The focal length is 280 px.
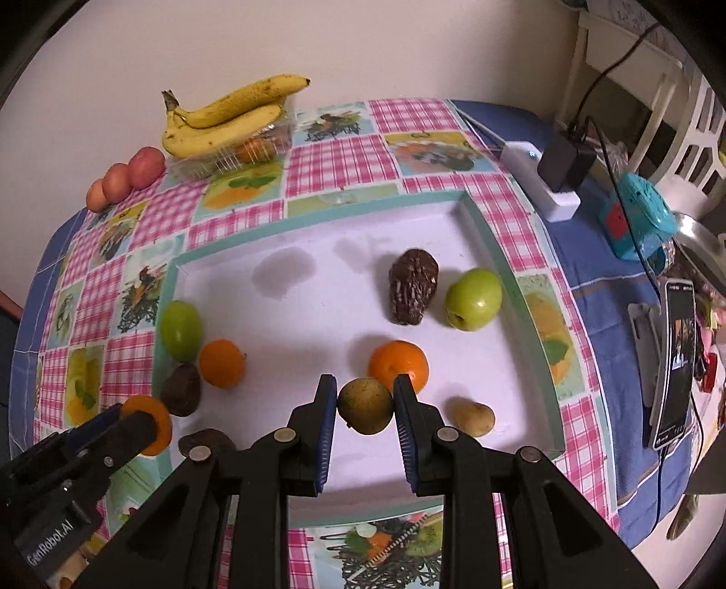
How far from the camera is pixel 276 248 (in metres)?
0.24

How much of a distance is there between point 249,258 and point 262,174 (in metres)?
0.13

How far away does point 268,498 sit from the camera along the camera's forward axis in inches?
2.06

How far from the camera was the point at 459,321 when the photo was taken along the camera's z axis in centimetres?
18.0

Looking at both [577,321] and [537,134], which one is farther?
[537,134]

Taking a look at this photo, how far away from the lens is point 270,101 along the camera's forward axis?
27.9cm

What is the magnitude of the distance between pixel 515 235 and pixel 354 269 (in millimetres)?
159

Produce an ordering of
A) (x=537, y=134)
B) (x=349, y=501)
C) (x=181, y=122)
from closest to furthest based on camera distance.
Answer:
(x=349, y=501), (x=181, y=122), (x=537, y=134)

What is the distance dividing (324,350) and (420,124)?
34.0 centimetres

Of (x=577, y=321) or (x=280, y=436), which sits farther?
(x=577, y=321)

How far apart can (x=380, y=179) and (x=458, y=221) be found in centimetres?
9.1

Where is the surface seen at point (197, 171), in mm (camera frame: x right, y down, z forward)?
(-225, -192, 297)

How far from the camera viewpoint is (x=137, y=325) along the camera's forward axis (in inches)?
9.06

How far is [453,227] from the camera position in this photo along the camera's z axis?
0.24 m

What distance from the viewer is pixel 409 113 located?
1.114 feet

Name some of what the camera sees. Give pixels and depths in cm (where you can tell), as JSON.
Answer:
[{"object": "green apple", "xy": [180, 329], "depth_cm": 18.7}, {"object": "clear plastic box", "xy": [236, 154]}, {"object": "brown scaly fruit", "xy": [413, 286], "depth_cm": 18.7}, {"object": "small yellow fruit", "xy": [474, 418], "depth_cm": 15.6}, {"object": "white power strip", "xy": [540, 181], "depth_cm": 23.2}, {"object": "brownish-green round fruit", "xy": [365, 406], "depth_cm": 10.8}]

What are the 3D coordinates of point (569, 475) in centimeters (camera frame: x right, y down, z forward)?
(16.0, 12.6, 14.2)

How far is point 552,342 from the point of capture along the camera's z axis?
190 millimetres
